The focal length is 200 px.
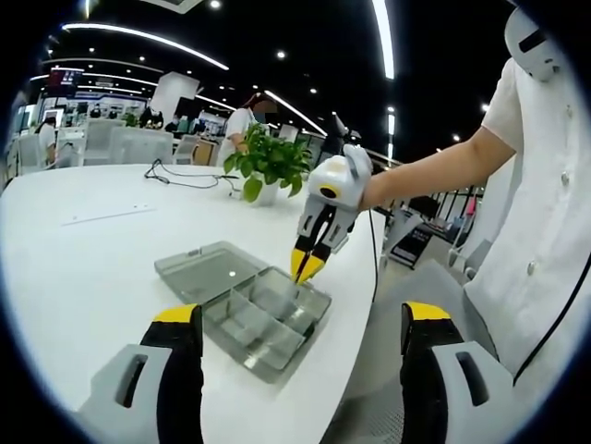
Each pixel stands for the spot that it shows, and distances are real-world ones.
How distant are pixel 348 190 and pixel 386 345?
24.6 centimetres

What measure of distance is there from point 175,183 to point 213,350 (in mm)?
706

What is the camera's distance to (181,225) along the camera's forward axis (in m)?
0.414

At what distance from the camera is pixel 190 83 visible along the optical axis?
12.387 feet

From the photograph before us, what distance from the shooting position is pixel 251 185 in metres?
0.682

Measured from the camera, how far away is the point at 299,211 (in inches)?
34.99

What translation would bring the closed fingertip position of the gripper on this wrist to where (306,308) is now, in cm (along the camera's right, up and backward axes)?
(0.6, -8.6, -18.7)

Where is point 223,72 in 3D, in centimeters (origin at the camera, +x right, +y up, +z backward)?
(-191.3, 372.9, -355.6)

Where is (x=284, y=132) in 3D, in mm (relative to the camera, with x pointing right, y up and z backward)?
(-439, 2545, -5192)

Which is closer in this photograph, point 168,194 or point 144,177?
point 168,194

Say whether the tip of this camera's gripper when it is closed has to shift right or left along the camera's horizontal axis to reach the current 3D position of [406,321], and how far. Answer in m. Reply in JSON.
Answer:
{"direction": "right", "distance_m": 0.056}

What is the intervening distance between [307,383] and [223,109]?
623.1cm

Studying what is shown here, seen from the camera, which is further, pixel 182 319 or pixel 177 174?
pixel 177 174

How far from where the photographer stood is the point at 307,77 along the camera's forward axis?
10.845ft

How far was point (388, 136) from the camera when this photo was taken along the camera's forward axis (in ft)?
15.292

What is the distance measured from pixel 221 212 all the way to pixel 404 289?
538 millimetres

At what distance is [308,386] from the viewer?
0.172m

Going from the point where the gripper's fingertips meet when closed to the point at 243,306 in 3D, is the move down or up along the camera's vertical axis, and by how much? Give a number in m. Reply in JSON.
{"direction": "down", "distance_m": 0.049}

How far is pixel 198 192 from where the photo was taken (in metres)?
0.662

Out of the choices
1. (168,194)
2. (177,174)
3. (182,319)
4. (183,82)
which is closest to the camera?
(182,319)

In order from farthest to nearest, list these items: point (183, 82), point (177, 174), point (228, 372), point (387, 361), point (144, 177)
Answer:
point (183, 82) → point (177, 174) → point (144, 177) → point (387, 361) → point (228, 372)

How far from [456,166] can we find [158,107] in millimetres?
5842

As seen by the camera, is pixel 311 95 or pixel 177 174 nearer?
pixel 177 174

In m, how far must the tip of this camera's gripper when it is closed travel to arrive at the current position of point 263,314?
0.116

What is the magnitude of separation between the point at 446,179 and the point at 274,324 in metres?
0.347

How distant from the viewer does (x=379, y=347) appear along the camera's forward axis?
24.3cm

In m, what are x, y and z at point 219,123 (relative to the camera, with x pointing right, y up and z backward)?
(-2.400, 2.904, -4.913)
